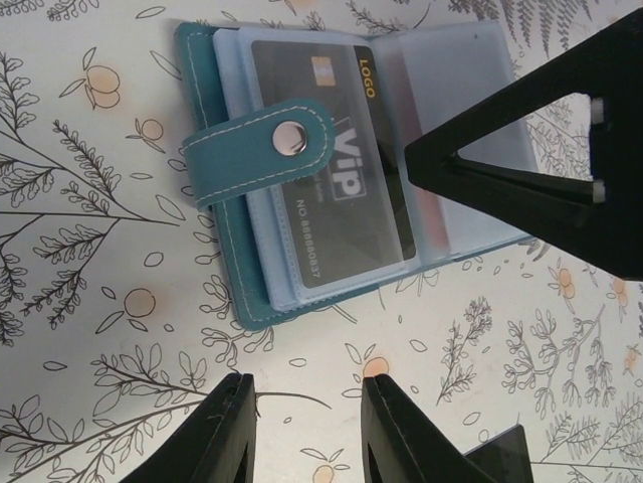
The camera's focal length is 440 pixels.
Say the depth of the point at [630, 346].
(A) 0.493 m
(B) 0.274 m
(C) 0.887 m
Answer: (B) 0.274 m
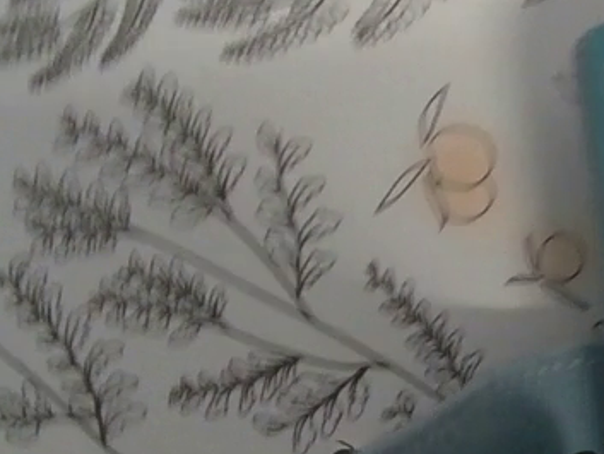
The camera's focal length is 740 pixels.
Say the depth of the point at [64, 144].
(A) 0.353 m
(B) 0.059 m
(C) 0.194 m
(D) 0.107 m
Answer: (D) 0.107 m
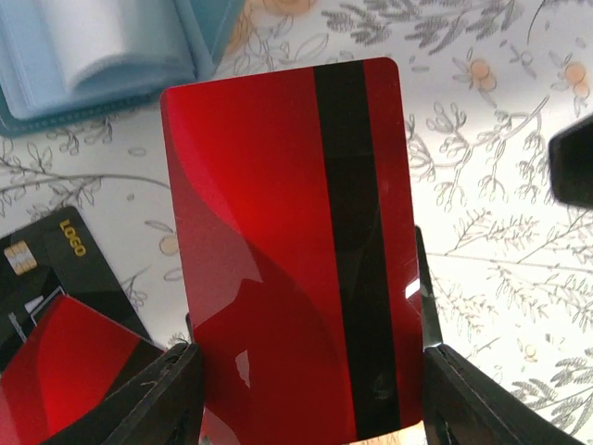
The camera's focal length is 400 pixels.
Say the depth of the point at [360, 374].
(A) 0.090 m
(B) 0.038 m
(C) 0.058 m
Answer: (A) 0.090 m
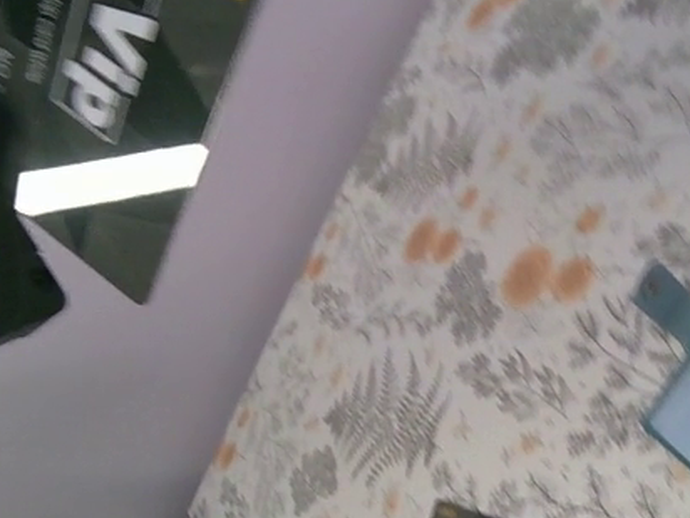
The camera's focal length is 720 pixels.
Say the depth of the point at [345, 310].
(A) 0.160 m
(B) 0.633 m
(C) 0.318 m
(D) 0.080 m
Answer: (B) 0.633 m
